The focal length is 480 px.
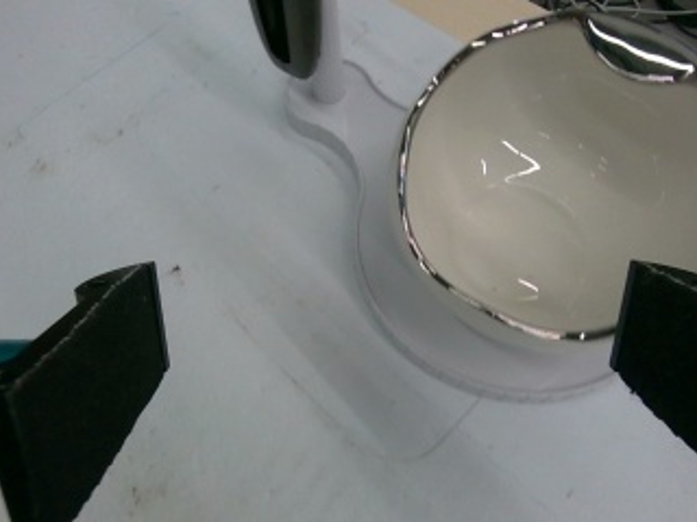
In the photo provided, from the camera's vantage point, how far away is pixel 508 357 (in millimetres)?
221

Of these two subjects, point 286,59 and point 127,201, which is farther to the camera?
point 127,201

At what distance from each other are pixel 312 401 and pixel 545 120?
0.173 metres

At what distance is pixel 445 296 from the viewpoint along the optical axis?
18.7 centimetres

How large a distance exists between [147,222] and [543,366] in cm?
23.0

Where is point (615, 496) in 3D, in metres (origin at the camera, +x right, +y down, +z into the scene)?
(0.118, 0.104, 0.210)

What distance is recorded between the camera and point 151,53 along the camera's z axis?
0.342 metres

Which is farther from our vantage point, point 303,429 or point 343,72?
point 343,72

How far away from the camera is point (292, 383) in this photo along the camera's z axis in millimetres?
236

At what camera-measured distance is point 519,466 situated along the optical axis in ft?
0.710

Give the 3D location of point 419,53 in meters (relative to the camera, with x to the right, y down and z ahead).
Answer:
(0.048, -0.142, 0.324)

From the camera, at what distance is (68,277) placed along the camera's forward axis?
0.877ft

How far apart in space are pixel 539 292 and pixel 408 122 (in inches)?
4.38

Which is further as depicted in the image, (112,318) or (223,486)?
(223,486)

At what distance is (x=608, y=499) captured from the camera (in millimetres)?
210

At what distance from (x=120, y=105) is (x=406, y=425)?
27.9cm

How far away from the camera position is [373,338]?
244mm

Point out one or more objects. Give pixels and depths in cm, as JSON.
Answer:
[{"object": "bowl", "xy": [571, 185], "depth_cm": 23.8}]
